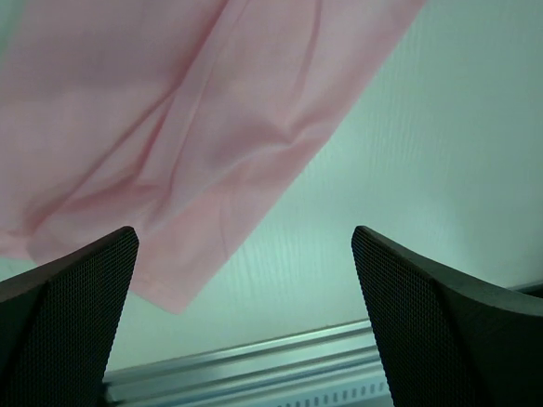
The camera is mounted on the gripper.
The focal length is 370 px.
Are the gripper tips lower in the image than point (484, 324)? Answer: No.
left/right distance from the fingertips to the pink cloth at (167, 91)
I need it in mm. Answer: Should be 49 millimeters to the left.
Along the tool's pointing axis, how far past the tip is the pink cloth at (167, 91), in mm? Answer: Roughly 115 millimeters.
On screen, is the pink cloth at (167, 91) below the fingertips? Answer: No.
